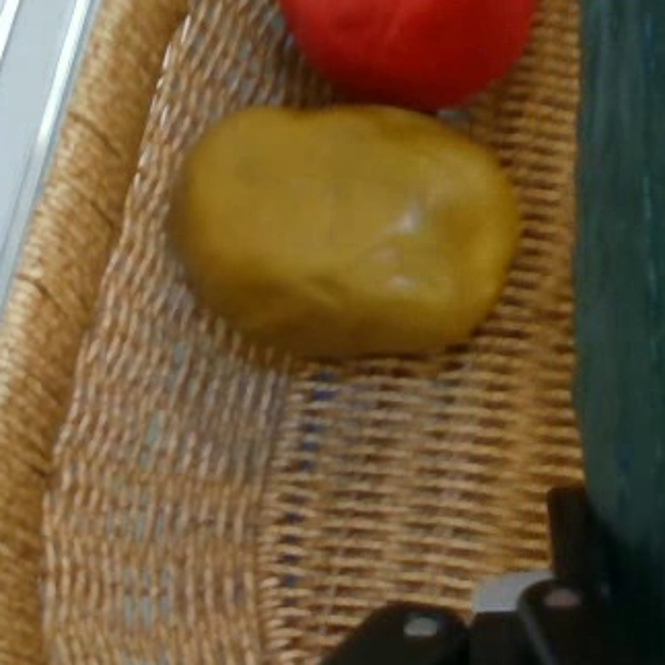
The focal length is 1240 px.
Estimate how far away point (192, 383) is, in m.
0.332
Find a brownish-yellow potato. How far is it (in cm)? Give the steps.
Location: (338, 229)
Endpoints: (171, 232), (517, 232)
Size in the image = 517 - 171 = 346 px
Physical size: about 8.7 cm
Distance = focal length * physical size / size in the image = 1240 * 8.7 / 346 = 31.2 cm
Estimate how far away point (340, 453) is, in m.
0.334
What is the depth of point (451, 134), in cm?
31.2
